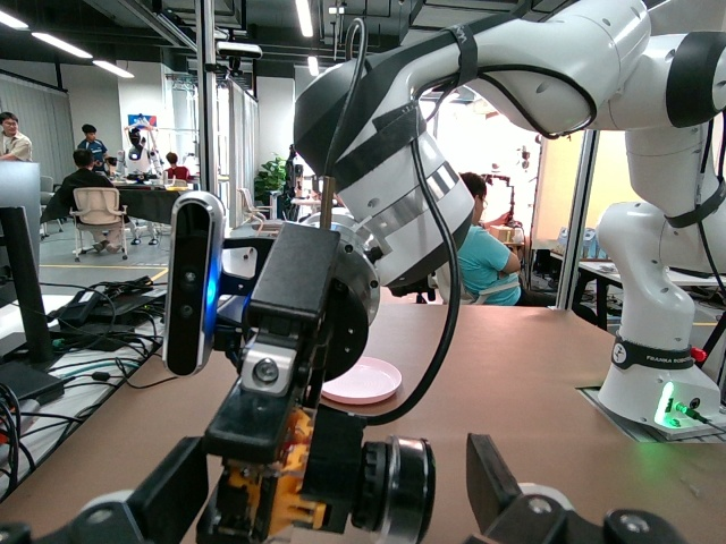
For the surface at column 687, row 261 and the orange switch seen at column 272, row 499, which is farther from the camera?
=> The surface at column 687, row 261.
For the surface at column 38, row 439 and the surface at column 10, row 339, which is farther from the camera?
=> The surface at column 10, row 339.
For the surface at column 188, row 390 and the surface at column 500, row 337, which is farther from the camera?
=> The surface at column 500, row 337.
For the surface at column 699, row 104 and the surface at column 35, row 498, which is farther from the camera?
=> The surface at column 35, row 498.
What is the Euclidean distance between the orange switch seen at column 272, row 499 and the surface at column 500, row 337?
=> 115.6cm.
